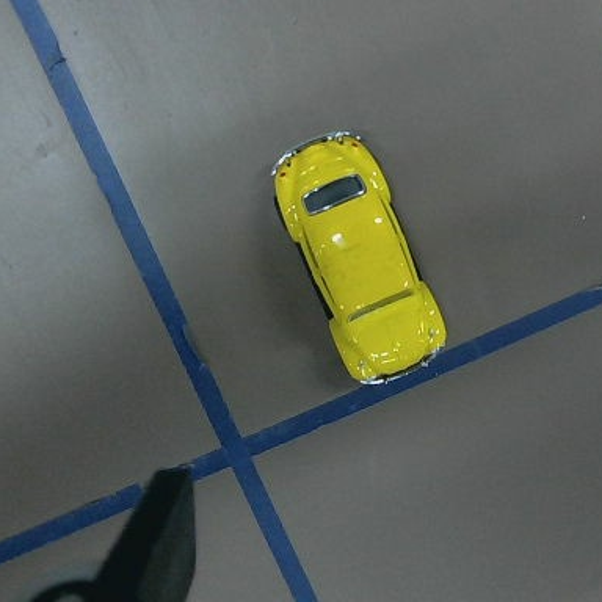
Depth-wise, along the approach, the car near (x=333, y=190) lies in front of the fingers by 14 centimeters.
For pointing at the car, the required shift in the wrist image is up.
The left-right offset of the car with respect to the end effector is 2 centimeters left.
